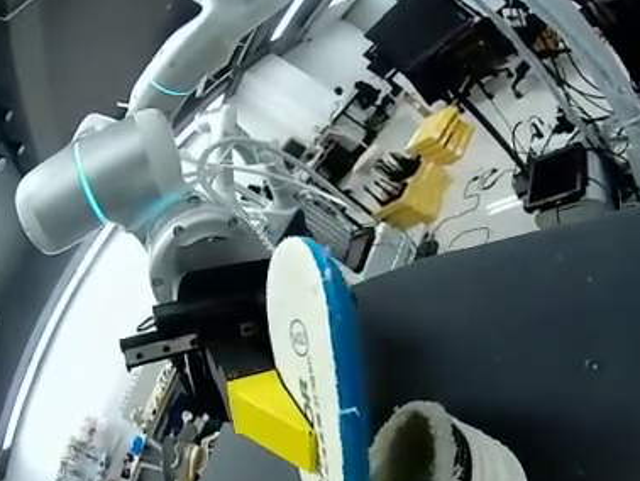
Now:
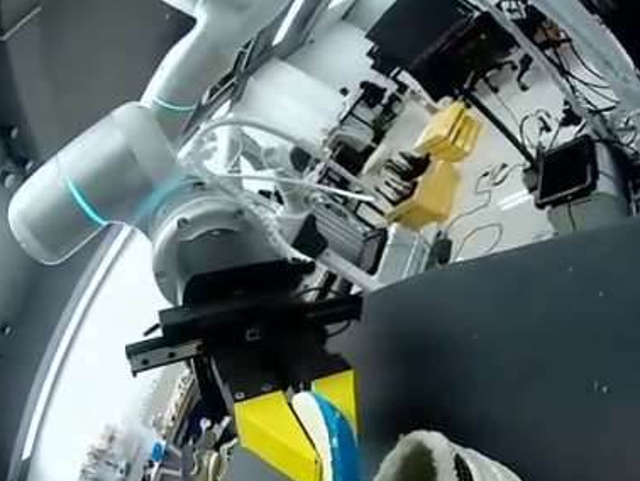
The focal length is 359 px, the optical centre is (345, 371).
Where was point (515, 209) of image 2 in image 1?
[503, 213]
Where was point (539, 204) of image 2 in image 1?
[527, 208]
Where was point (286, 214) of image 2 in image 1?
[275, 209]
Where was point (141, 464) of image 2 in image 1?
[121, 458]
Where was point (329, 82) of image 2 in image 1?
[324, 80]
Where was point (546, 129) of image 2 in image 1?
[538, 135]
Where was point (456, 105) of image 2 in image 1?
[449, 109]
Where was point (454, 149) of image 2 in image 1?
[445, 152]
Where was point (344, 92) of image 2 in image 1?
[339, 91]
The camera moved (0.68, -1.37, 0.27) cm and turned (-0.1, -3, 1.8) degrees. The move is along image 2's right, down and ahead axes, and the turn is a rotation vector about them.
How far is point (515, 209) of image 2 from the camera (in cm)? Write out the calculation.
Same point in image 1: (503, 213)
Lens distortion: too large to triangulate
Estimated depth ≈ 145.4 cm
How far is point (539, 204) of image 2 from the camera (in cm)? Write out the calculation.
Same point in image 1: (527, 208)
Lens distortion: too large to triangulate
Estimated depth ≈ 78.0 cm
